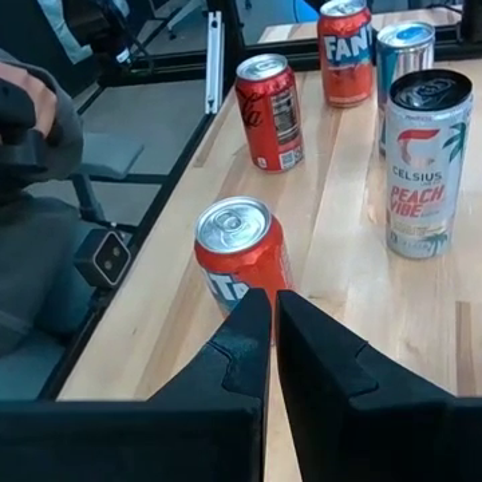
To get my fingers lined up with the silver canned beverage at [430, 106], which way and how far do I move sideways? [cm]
Maybe 11.8 cm right.
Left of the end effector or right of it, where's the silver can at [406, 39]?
Looks like right.
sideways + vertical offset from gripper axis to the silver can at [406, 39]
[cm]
Move 14.6 cm right and 8.8 cm up.
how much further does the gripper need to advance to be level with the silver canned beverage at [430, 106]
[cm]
Estimated 21.1 cm.
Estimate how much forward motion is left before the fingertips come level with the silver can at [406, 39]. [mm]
I'd say 354 mm.
